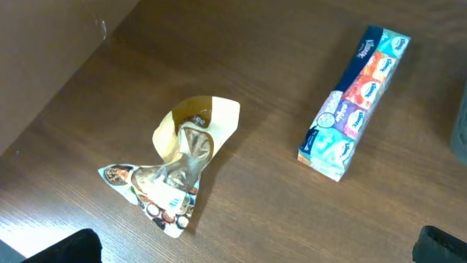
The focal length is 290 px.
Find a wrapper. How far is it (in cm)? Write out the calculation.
Pixel: (159, 187)
Edges: (136, 205), (226, 99)
Size in pixels = sqrt((226 - 136)**2 + (205 - 99)**2) = 139 px
Physical size ~ 20.1 cm
Depth = focal length * physical size / size in pixels = 290 * 20.1 / 139 = 41.9 cm
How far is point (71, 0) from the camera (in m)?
0.483
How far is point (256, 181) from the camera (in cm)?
44.9
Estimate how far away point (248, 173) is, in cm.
45.4
